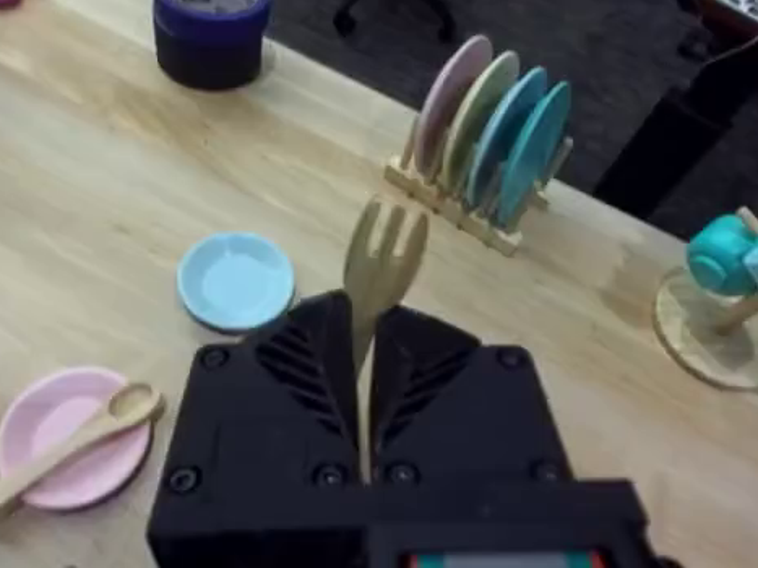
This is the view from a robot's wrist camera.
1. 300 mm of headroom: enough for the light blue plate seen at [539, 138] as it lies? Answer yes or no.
yes
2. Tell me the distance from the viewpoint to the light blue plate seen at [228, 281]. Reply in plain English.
It's about 416 mm away.
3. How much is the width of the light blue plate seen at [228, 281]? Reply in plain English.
78 mm or so.
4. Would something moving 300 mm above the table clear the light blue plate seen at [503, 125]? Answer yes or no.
yes
